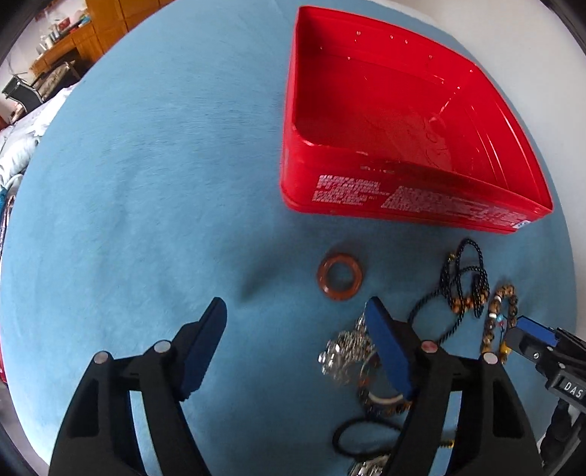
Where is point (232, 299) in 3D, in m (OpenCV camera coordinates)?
(-0.029, 0.029, 0.106)

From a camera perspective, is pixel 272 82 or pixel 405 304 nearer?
pixel 405 304

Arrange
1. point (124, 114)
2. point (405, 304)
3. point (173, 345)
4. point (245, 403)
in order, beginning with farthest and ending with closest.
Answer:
point (124, 114) → point (405, 304) → point (245, 403) → point (173, 345)

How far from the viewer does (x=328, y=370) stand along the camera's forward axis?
0.098 metres

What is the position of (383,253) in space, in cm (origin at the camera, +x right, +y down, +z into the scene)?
(5.0, 0.8, 12.1)

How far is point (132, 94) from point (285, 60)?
0.500ft

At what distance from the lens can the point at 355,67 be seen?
0.182 metres

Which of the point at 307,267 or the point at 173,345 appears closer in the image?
the point at 173,345

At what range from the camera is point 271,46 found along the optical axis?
0.184 meters

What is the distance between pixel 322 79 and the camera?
16.6 cm

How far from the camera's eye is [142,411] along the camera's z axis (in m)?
0.079

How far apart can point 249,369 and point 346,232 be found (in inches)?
3.39

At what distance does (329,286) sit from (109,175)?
164 millimetres

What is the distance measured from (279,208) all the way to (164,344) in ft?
0.287

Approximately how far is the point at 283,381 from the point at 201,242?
0.081 meters

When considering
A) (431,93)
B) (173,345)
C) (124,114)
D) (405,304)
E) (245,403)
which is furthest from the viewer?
(431,93)

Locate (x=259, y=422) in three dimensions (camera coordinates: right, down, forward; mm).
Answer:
(-17, 90, 86)

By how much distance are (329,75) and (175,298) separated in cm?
21.0

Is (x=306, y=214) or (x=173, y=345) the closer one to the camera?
(x=173, y=345)

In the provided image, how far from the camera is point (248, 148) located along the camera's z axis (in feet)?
0.443

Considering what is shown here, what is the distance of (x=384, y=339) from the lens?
82 mm

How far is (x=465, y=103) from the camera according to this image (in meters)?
0.192

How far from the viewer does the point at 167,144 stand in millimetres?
133
